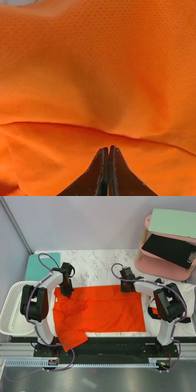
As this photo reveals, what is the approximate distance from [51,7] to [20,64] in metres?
0.030

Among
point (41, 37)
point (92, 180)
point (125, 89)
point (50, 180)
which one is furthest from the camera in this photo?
point (50, 180)

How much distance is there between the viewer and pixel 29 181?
0.179 meters

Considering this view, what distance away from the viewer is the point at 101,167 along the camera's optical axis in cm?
10.8

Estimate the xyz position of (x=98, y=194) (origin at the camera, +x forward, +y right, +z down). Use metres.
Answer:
(0.080, 0.000, 0.030)

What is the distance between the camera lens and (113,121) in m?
0.157

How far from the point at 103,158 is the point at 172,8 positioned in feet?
0.253

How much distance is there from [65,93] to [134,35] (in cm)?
4.6

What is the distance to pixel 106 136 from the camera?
0.167 metres

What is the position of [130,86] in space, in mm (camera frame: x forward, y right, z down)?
(148, 18, -6)

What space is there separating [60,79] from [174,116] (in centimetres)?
7.2

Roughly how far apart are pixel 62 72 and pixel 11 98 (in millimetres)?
30

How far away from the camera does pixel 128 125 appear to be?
158 millimetres

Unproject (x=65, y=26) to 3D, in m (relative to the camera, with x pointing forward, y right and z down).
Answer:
(0.125, -0.015, -0.032)

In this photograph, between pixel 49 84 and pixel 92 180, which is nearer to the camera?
pixel 92 180

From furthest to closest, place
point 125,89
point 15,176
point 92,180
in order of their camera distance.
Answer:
point 15,176
point 125,89
point 92,180

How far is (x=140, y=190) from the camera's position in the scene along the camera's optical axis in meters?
0.083

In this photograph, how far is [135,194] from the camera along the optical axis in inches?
3.14

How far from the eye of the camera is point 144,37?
135 millimetres

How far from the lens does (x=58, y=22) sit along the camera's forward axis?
12.3cm

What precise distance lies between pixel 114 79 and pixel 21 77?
4.8 cm

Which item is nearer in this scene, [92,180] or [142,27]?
[92,180]

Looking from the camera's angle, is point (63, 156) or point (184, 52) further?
point (63, 156)
